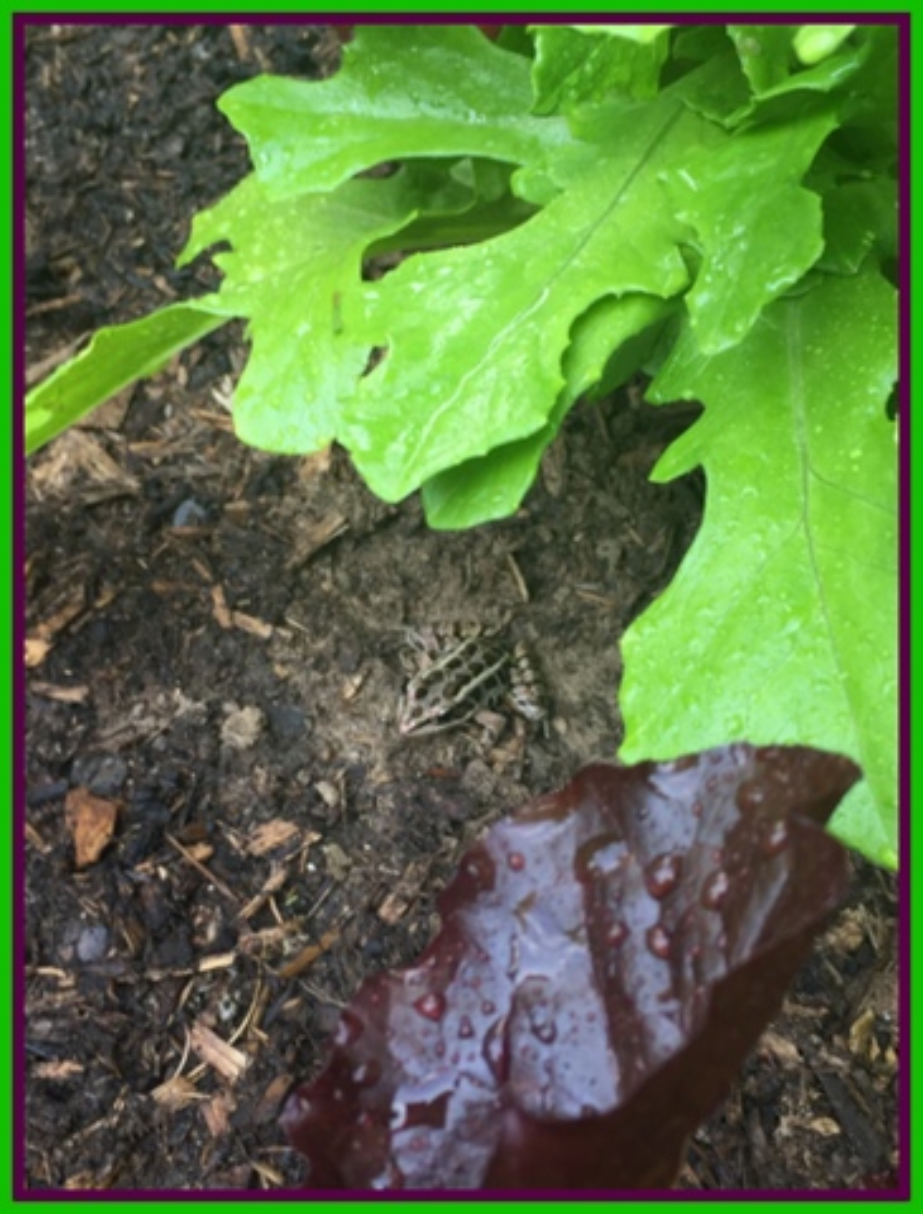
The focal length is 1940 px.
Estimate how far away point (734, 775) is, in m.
0.352
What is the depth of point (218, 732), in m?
0.488
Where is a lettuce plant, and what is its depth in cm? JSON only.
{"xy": [587, 299], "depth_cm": 42.2}
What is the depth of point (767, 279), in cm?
40.3
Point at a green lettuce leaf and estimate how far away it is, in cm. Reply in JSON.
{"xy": [785, 555], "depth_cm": 41.7}
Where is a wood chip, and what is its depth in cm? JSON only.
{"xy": [82, 469], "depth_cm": 52.4}
